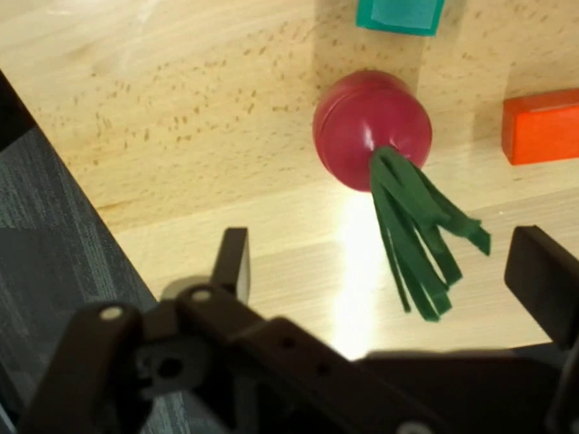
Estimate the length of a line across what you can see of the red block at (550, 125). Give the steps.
True size ≈ 3.2 cm
Edge pixels: (547, 93), (555, 159)
Apparent size = √((555 - 547)² + (159 - 93)²) = 66 px
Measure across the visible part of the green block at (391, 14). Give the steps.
True size ≈ 3.3 cm
Edge pixels: (357, 14), (440, 14)
Apparent size = 440 - 357 = 83 px
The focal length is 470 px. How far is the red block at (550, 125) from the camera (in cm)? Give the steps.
Distance from the camera = focal length · true size / apparent size = 470 · 3.2 / 66 = 22.8 cm
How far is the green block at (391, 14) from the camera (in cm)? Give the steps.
Distance from the camera = focal length · true size / apparent size = 470 · 3.3 / 83 = 18.7 cm
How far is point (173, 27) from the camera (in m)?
0.226
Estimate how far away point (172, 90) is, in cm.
24.4
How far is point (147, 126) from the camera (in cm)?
25.7
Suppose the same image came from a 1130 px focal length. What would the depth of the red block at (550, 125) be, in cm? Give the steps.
Distance from the camera = focal length · true size / apparent size = 1130 · 3.2 / 66 = 54.8 cm
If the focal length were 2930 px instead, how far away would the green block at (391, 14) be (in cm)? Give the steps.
Distance from the camera = focal length · true size / apparent size = 2930 · 3.3 / 83 = 116.5 cm
